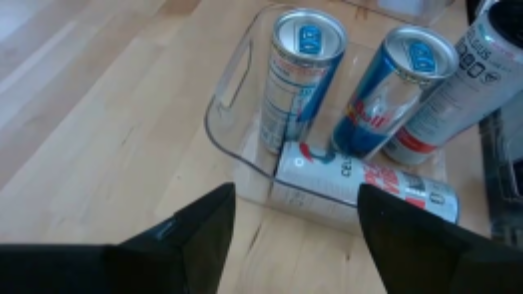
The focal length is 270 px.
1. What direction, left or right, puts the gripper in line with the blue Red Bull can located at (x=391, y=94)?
right
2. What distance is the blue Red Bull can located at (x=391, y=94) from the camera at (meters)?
0.202
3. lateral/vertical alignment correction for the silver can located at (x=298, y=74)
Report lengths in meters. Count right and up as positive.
(0.014, 0.041)
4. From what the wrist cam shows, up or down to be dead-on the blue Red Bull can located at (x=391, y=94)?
up
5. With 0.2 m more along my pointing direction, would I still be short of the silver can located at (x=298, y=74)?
no
